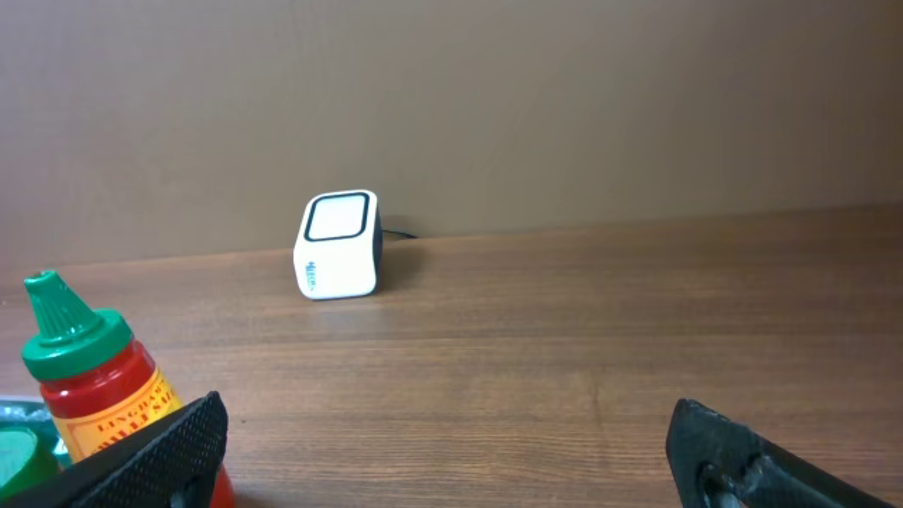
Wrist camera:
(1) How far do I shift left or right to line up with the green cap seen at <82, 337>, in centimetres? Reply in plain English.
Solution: To be in line with the green cap seen at <82, 337>, the fingertips should slide 16.6 cm to the left.
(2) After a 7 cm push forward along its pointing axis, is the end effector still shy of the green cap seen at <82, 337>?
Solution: Yes.
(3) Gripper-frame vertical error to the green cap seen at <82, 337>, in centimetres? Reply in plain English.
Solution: The gripper's vertical error to the green cap seen at <82, 337>, expressed in its own frame, is 4.9 cm down.
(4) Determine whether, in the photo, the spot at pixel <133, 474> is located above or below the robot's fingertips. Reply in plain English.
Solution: In the photo, the spot at pixel <133, 474> is below the robot's fingertips.
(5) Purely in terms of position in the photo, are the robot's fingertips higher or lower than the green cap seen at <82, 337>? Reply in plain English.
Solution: In the photo, the robot's fingertips appear lower than the green cap seen at <82, 337>.
